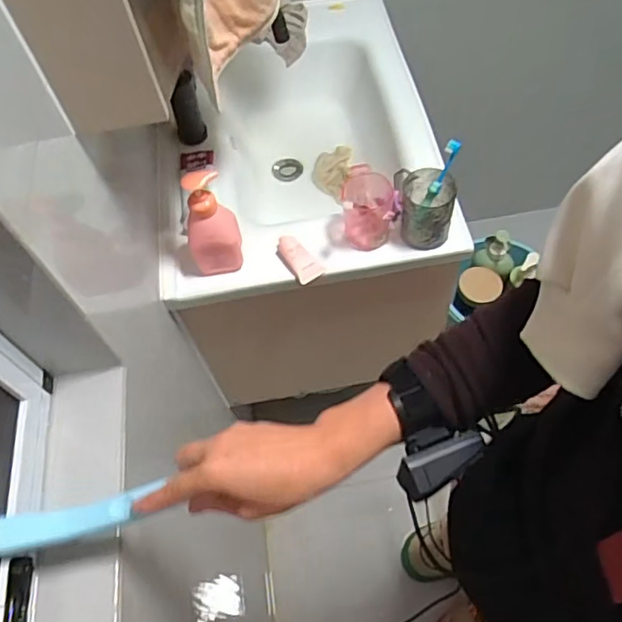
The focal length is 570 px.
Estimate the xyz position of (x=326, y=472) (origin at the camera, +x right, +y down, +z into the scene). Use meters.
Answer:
(0.012, 0.121, 0.427)

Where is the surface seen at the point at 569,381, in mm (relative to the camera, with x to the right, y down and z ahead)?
(170, 46, 365)

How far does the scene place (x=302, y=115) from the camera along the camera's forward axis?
1.130 m

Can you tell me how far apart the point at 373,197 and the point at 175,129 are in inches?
13.97

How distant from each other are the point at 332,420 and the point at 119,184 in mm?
589

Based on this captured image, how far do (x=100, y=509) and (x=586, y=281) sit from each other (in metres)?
0.414

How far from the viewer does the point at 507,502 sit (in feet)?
1.672

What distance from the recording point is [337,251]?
0.833 m

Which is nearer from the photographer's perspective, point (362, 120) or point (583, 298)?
point (583, 298)

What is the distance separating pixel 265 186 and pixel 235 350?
311 mm

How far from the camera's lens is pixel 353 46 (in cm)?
106.2

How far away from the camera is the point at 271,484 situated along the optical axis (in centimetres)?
42.7

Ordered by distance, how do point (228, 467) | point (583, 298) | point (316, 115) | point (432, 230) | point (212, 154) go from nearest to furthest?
point (583, 298)
point (228, 467)
point (432, 230)
point (212, 154)
point (316, 115)

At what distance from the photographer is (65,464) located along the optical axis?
24.60 inches

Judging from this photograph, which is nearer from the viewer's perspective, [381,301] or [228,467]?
[228,467]

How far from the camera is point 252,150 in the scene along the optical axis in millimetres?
1146

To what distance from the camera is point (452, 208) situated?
2.564 feet

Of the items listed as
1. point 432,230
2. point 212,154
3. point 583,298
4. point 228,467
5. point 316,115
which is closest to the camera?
point 583,298

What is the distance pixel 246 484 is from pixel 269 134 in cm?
85.4

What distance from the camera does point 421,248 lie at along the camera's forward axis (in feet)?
2.741

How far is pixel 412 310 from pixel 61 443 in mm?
661

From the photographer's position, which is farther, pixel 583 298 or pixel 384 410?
pixel 384 410

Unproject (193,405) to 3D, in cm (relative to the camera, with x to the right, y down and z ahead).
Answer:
(-20.3, 16.5, 100.8)
